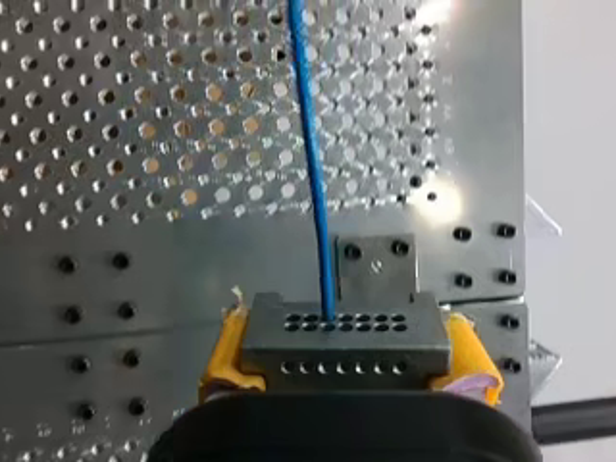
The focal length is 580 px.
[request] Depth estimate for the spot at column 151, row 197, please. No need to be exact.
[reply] about 353 mm
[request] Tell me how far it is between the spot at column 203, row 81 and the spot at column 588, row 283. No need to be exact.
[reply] about 297 mm
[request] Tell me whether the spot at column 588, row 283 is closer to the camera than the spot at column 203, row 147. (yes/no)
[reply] no
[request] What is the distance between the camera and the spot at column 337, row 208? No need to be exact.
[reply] about 361 mm
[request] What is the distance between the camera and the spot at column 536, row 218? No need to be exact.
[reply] about 390 mm
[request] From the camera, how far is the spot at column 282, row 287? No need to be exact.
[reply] about 363 mm
